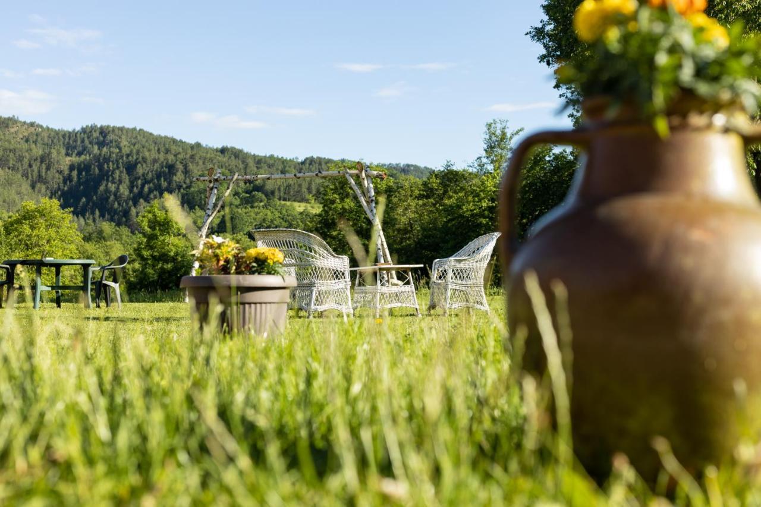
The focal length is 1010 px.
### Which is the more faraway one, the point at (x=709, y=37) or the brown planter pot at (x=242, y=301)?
The brown planter pot at (x=242, y=301)

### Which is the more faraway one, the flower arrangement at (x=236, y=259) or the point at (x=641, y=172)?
The flower arrangement at (x=236, y=259)

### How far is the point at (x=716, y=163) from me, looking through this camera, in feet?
10 feet

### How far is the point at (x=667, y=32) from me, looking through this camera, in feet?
10 feet

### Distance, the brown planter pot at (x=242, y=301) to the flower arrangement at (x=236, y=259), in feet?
1 foot

